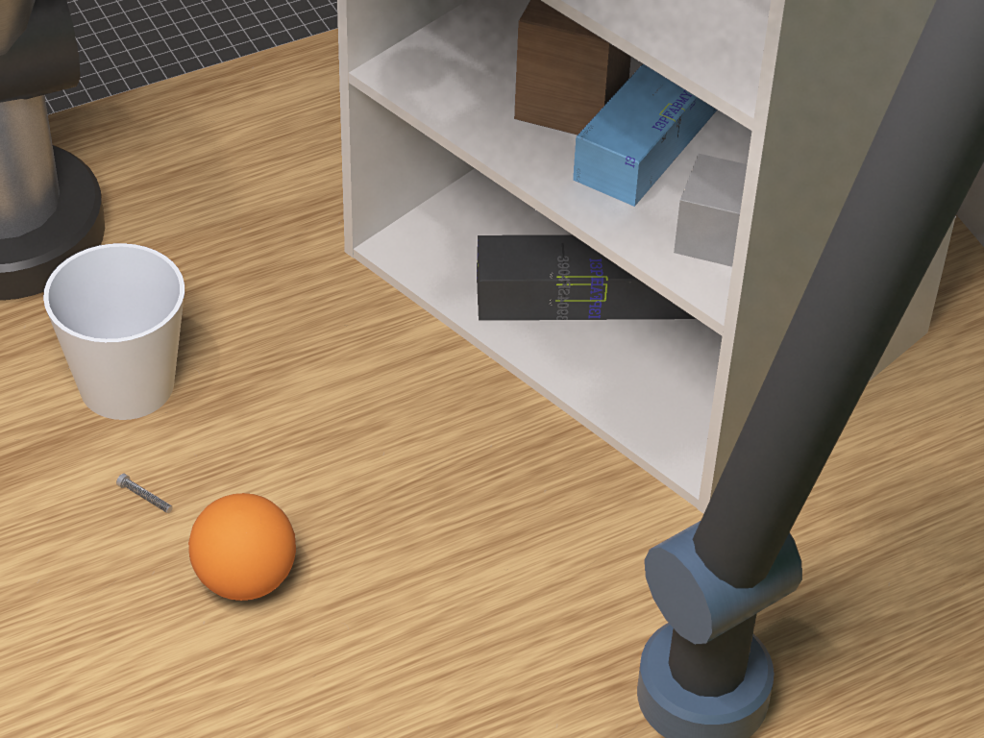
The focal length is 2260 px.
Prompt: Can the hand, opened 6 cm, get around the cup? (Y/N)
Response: N

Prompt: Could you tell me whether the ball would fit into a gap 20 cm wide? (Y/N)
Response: Y

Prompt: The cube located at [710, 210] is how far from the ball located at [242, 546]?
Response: The distance separating the ball located at [242, 546] and the cube located at [710, 210] is roughly 35 cm.

